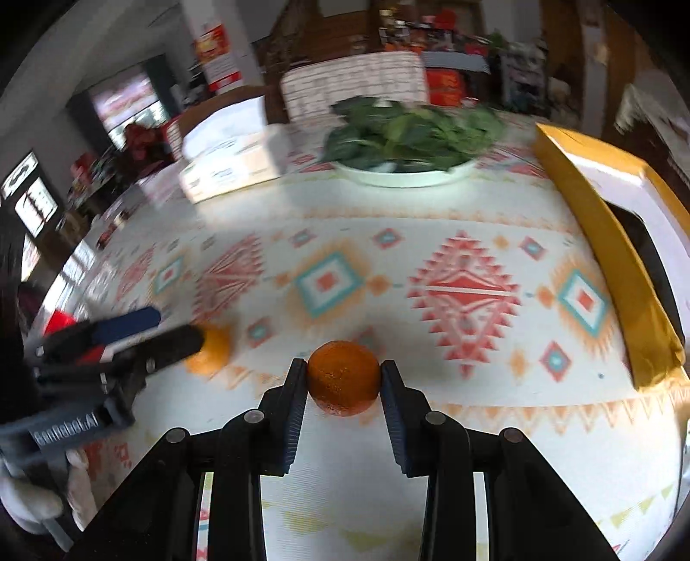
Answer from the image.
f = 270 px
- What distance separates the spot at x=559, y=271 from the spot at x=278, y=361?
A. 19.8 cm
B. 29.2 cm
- A
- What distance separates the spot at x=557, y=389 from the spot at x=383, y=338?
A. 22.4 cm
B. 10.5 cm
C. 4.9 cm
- B
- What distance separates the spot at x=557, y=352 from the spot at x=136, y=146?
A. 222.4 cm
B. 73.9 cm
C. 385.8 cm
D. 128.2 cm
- C
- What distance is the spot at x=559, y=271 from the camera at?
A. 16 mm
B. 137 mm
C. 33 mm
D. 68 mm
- B
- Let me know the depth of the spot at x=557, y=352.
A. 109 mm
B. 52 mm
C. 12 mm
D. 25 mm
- A
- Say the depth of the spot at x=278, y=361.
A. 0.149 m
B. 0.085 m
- A
